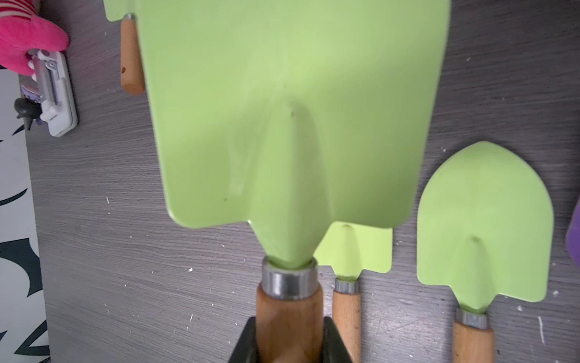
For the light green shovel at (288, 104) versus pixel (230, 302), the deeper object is pixel (230, 302).
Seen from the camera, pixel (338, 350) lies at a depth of 72 millimeters.
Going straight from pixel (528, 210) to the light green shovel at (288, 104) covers 178 millimeters.
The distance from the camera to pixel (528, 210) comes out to 149 millimeters.
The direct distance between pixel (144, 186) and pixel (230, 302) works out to 181 millimeters.
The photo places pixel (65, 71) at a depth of 366 millimeters.
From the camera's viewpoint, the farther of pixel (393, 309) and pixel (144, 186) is pixel (144, 186).
